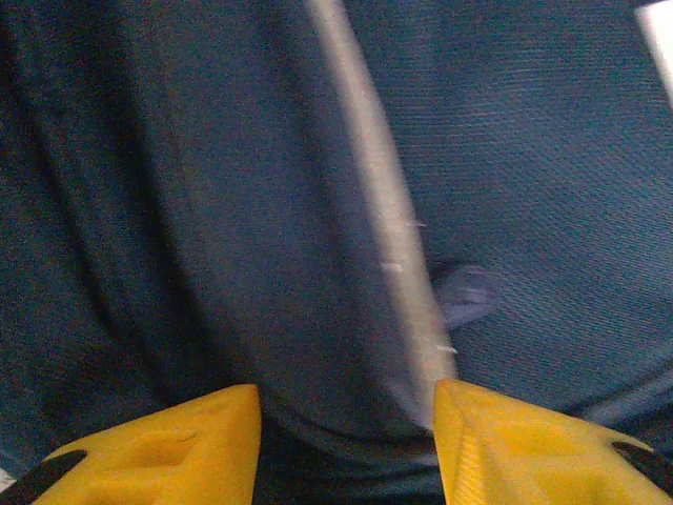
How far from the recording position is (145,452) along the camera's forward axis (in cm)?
7.0

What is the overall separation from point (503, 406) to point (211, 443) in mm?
53

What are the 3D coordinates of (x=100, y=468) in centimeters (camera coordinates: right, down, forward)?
(-3.6, 3.2, 6.0)

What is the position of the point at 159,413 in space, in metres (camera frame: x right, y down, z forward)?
(-0.034, 0.030, 0.077)

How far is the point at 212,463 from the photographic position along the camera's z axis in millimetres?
64

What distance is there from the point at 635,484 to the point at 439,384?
0.038 meters

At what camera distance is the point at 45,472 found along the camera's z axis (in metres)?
0.060

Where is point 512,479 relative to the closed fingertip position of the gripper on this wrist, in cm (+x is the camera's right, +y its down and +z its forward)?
(2.2, -0.3, -3.8)

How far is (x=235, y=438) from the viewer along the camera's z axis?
75 millimetres

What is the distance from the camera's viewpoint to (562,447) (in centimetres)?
6.7

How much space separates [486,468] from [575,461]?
1.3 cm

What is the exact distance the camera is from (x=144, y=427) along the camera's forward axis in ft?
0.236

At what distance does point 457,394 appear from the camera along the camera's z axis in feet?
0.268

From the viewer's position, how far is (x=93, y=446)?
0.066 metres

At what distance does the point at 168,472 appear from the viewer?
0.059 meters

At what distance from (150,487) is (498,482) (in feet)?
0.162

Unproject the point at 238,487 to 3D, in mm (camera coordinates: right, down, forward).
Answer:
(-19, 44, 76)
